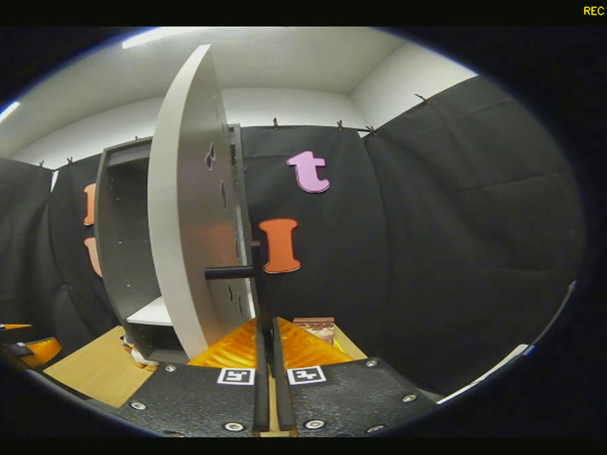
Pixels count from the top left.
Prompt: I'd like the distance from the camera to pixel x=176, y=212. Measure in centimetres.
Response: 8.0

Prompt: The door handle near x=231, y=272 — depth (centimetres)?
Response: 11.5

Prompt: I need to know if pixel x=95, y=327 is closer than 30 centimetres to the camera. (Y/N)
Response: N

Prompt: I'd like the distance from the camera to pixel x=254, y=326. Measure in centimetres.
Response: 11.7

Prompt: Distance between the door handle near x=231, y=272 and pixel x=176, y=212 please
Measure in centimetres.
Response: 5.3

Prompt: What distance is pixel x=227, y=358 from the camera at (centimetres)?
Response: 7.6

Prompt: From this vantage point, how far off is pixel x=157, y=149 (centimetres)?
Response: 7.8

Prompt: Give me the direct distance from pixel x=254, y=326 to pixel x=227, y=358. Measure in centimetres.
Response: 4.1

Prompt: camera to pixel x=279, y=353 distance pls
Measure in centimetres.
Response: 8.6

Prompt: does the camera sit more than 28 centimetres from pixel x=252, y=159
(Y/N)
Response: Y

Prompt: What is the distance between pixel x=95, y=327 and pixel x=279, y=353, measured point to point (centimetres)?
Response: 95.6

